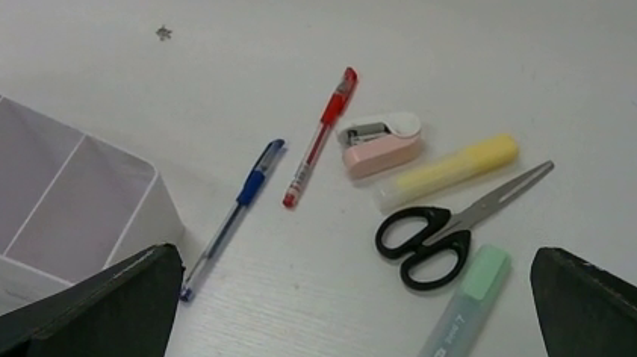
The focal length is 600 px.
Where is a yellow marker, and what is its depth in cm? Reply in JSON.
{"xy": [483, 156], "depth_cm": 45.0}
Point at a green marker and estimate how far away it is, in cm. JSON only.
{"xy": [445, 351], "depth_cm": 36.9}
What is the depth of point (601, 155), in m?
0.465
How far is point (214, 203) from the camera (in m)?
0.452
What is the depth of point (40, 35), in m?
0.575
